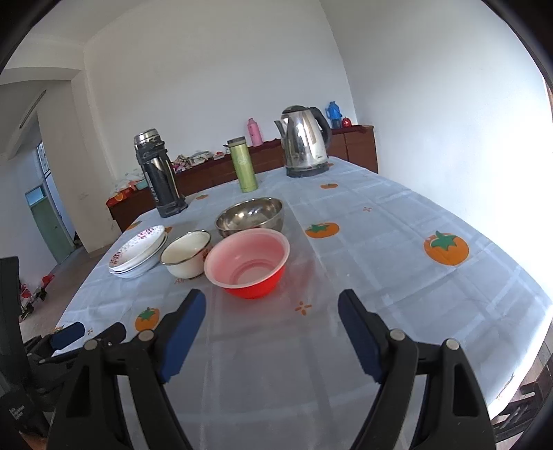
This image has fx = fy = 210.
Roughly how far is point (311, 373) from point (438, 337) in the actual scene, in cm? 13.9 centimetres
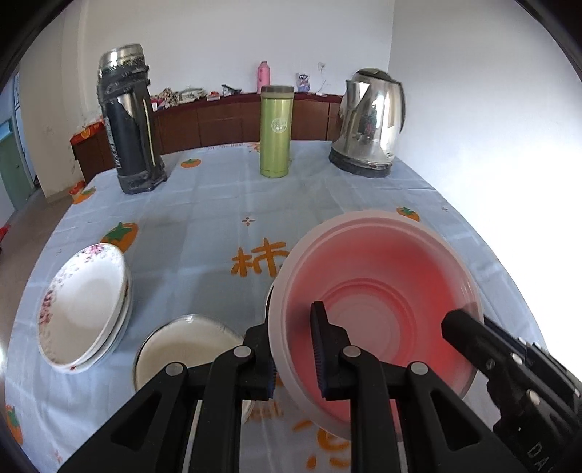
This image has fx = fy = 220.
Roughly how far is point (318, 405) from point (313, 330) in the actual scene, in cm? 3.5 centimetres
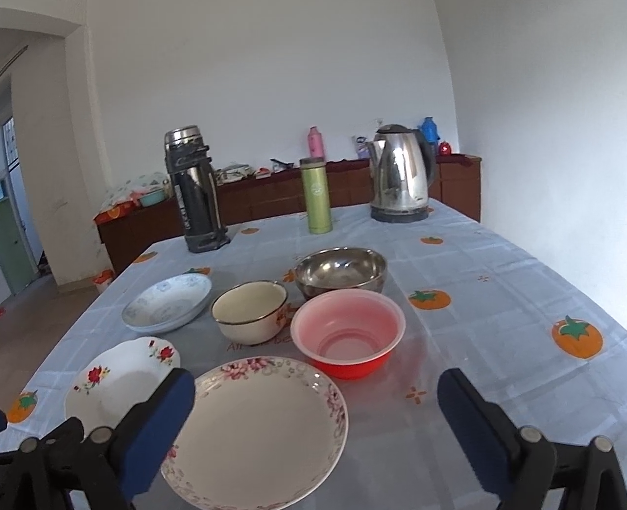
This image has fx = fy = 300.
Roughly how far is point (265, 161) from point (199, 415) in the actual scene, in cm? 267.5 centimetres
